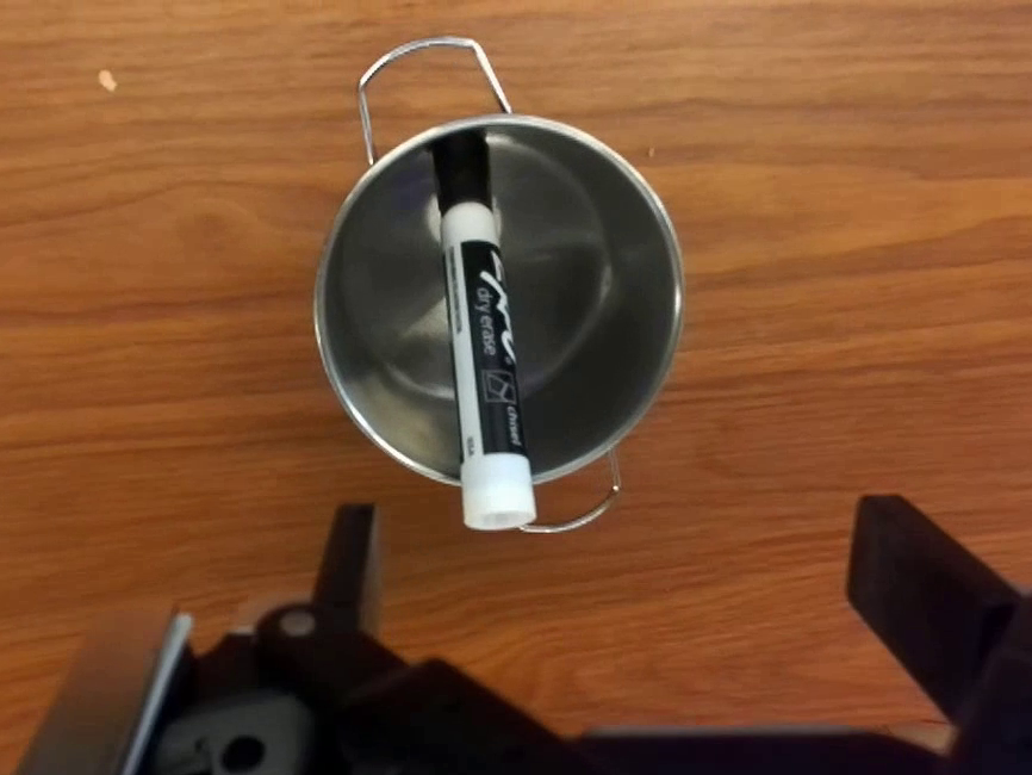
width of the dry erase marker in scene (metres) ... 0.014
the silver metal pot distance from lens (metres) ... 0.263
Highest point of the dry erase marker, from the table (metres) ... 0.119
